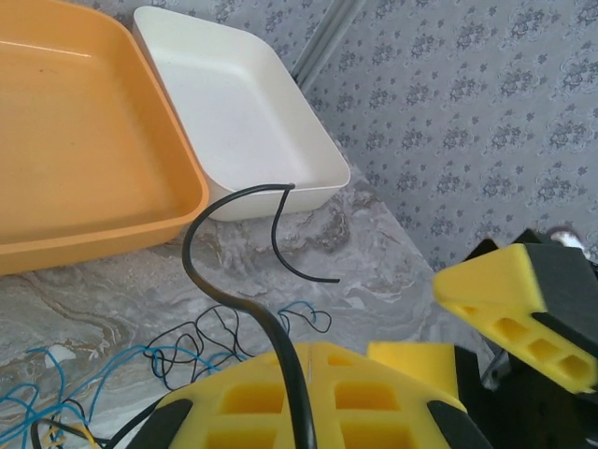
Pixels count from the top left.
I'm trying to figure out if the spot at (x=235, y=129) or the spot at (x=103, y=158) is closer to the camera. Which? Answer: Of the spot at (x=235, y=129) and the spot at (x=103, y=158), the one in front from the camera's view is the spot at (x=103, y=158).
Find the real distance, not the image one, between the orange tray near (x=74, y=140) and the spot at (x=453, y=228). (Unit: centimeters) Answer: Going straight from the orange tray near (x=74, y=140) to the spot at (x=453, y=228) covers 64.4 centimeters.
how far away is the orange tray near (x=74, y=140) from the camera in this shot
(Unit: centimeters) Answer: The distance between the lens and the orange tray near (x=74, y=140) is 43.2 centimeters.
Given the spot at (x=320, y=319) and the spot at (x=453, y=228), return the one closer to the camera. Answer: The nearer to the camera, of the spot at (x=320, y=319) and the spot at (x=453, y=228), is the spot at (x=320, y=319).
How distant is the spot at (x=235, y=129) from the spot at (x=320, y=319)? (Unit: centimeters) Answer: Between the spot at (x=320, y=319) and the spot at (x=235, y=129), the distance is 33.8 centimeters.
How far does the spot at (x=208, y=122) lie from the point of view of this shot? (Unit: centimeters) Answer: The spot at (x=208, y=122) sits 58.4 centimeters from the camera.
